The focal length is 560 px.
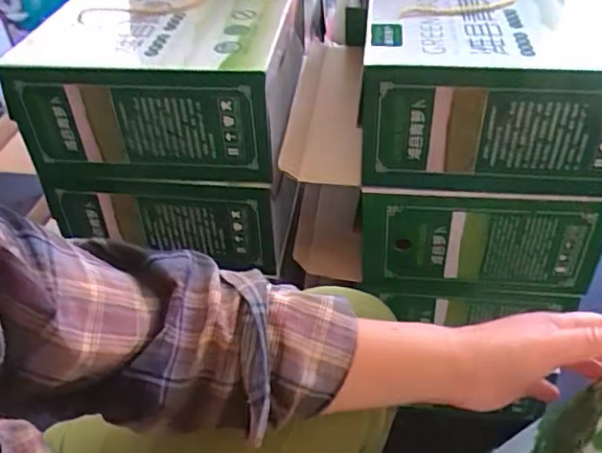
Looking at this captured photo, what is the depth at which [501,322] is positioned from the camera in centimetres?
39.8

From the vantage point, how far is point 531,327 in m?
0.39

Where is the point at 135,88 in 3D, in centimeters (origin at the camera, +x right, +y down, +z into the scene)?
(-16.4, -13.7, 56.0)

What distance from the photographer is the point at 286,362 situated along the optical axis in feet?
1.20

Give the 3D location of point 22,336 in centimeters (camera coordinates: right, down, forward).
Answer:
(-13.3, 5.2, 27.5)

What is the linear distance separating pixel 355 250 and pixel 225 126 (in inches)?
8.00

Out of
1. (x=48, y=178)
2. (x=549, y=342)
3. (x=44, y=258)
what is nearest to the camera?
(x=44, y=258)

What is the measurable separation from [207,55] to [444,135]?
24.6 cm

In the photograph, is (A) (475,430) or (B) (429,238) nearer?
(B) (429,238)

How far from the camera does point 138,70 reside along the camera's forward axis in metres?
0.56

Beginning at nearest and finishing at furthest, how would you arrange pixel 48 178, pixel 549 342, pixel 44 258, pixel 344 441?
1. pixel 44 258
2. pixel 549 342
3. pixel 344 441
4. pixel 48 178

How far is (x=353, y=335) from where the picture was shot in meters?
0.39

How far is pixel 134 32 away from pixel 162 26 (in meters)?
0.03

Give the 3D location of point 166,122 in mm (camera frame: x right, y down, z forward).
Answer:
(-138, -107, 580)

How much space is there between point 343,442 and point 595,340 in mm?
194

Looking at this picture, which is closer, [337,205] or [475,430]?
[337,205]

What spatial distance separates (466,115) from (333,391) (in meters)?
0.29

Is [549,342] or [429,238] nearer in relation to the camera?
[549,342]

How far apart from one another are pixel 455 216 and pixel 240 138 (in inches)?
9.49

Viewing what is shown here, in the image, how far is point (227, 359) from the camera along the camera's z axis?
1.197 ft

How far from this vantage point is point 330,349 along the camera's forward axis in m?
0.38

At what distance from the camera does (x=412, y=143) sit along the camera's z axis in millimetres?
545

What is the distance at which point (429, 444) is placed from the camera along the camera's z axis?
799mm
